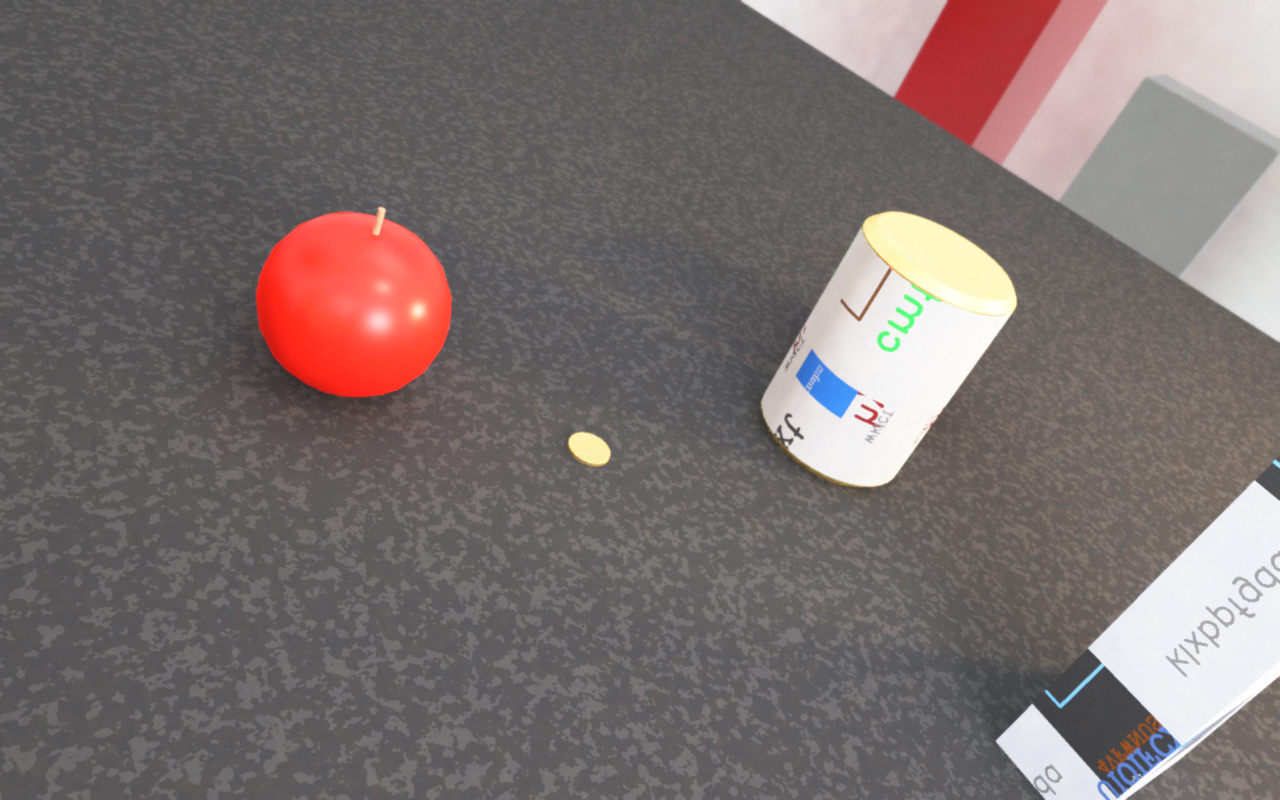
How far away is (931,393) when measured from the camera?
1.472 feet

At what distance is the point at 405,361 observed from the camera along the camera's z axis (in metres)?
0.37

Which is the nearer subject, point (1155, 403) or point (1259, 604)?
point (1259, 604)

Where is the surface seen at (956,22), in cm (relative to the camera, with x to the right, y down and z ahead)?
(97.6, -116.4, 318.2)

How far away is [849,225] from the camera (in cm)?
74.3

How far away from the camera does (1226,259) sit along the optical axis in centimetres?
305.2

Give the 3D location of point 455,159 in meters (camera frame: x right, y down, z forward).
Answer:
(-0.105, -0.137, 0.587)

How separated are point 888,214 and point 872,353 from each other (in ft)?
0.22

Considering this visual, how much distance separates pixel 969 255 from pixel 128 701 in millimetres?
367

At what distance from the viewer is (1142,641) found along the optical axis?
0.34 m

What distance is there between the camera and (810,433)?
0.47m

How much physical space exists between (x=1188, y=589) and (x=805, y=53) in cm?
85.6

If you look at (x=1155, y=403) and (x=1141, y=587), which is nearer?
(x=1141, y=587)

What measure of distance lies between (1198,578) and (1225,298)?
314.6 cm

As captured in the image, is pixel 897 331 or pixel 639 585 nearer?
pixel 639 585

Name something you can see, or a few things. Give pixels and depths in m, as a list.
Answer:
- coin [588, 449]: 0.427 m

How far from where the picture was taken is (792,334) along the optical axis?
58.0 cm

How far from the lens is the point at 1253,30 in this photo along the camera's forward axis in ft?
10.03
